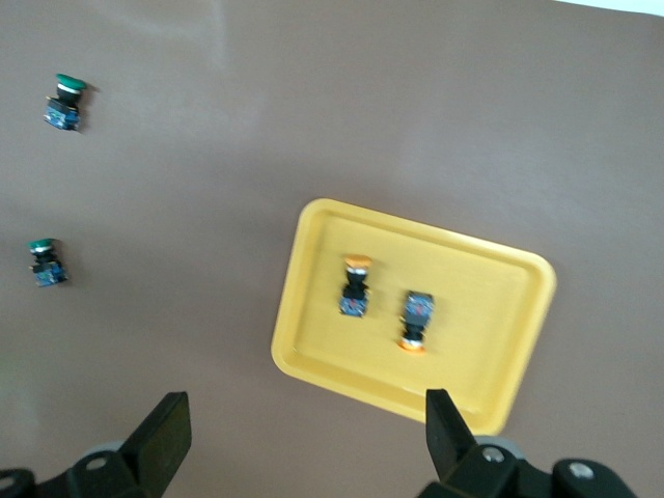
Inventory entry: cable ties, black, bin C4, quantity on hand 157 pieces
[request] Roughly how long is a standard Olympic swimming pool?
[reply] 50 metres
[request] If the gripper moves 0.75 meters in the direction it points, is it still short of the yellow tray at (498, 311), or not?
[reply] nope
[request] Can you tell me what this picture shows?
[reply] Seen from above, four small blue-and-black parts with green or orange caps lie on a grey surface, two of them in a yellow tray, with black gripper fingers at the bottom edge.
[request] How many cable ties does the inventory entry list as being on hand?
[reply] The entry lists 157 pieces on hand.
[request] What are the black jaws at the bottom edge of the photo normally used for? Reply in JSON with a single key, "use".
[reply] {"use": "gripping and picking up objects"}
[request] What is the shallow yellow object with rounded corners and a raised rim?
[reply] A tray
